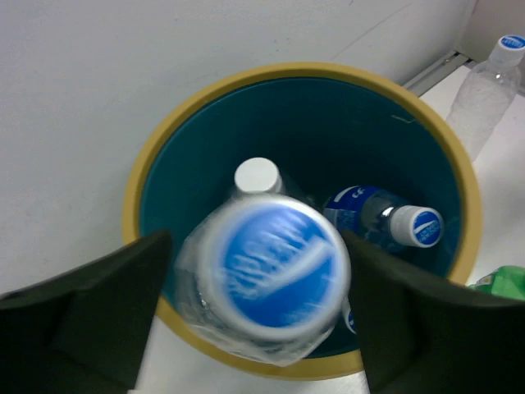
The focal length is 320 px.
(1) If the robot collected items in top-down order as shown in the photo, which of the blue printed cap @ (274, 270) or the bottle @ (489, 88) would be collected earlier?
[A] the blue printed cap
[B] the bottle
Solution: B
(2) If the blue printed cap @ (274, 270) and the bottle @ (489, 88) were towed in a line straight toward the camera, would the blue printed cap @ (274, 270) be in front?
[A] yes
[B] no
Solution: A
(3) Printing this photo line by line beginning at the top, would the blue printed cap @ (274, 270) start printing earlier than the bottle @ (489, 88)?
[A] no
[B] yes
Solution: A
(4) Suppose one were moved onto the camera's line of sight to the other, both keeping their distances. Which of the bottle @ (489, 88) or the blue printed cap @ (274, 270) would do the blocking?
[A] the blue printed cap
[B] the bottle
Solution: A
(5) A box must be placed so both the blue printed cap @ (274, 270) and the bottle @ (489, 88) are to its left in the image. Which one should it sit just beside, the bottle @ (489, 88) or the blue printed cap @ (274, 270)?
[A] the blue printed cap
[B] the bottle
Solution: B
